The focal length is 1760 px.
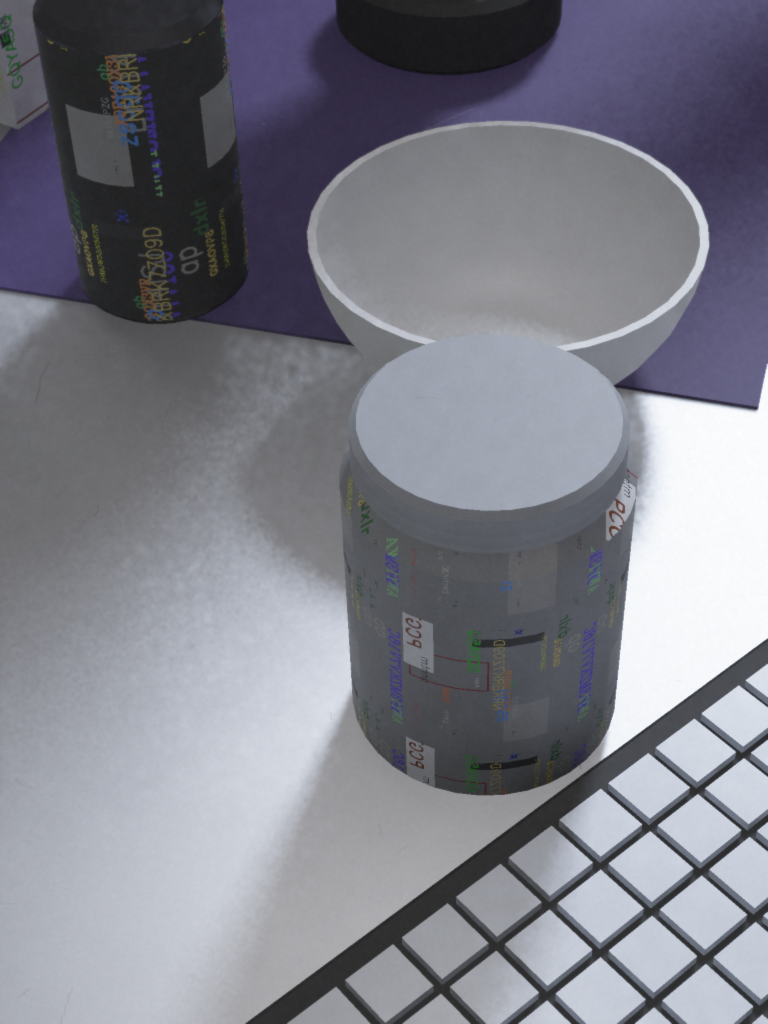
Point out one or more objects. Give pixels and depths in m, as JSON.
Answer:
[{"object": "can", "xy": [146, 152], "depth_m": 0.616}]

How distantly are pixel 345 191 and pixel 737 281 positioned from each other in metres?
0.16

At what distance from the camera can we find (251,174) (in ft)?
2.44

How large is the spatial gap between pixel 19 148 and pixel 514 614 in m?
0.41

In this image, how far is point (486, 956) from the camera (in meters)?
0.46

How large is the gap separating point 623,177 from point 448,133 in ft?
0.22

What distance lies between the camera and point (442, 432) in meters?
0.46

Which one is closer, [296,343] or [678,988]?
[678,988]

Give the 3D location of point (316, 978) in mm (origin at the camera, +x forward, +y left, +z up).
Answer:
(456, 17, -121)

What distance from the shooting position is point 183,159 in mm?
623

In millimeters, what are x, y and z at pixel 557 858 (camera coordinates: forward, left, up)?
(477, -47, -94)

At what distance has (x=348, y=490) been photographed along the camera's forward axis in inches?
18.36

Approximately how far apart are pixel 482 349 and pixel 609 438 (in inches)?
1.90

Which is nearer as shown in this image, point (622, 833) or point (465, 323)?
point (622, 833)

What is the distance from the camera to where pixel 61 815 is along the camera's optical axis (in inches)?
20.17

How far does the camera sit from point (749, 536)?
58.6 centimetres

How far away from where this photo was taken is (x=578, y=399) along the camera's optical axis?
0.46m

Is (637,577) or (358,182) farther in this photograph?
(358,182)
